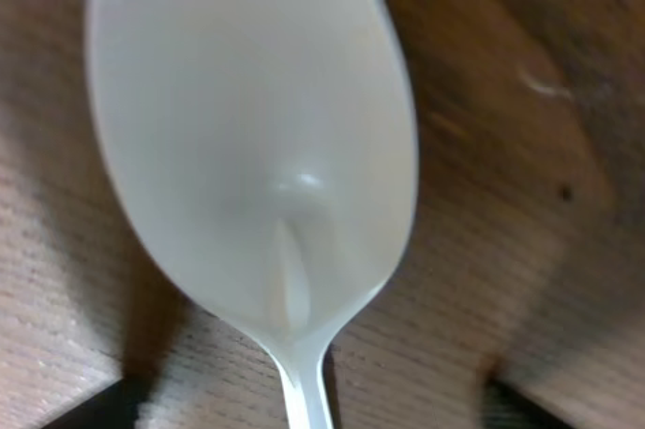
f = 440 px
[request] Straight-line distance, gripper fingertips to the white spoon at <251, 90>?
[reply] 6.6 centimeters
